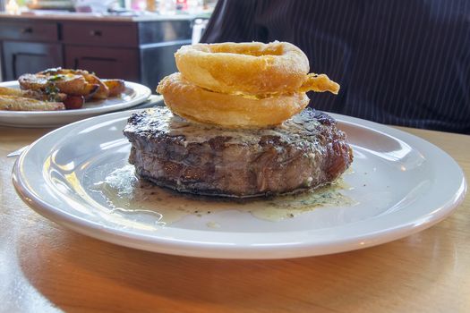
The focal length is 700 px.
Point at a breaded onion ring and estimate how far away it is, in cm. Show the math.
Pixel: (226, 105)
Opposite edges: (157, 90), (298, 112)
Span in the image = √((298 − 157)² + (112 − 90)²) = 143 px
True span ≈ 8.6 cm
Depth = focal length × true span / span in the image = 700 × 8.6 / 143 = 42.1 cm
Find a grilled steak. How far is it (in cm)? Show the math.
Pixel: (236, 154)
Opposite edges: (131, 152), (351, 157)
Span in the image = √((351 − 131)² + (157 − 152)²) = 220 px
True span ≈ 13.2 cm
Depth = focal length × true span / span in the image = 700 × 13.2 / 220 = 42.0 cm
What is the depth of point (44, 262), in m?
0.349
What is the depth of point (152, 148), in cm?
42.5
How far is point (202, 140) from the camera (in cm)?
41.0
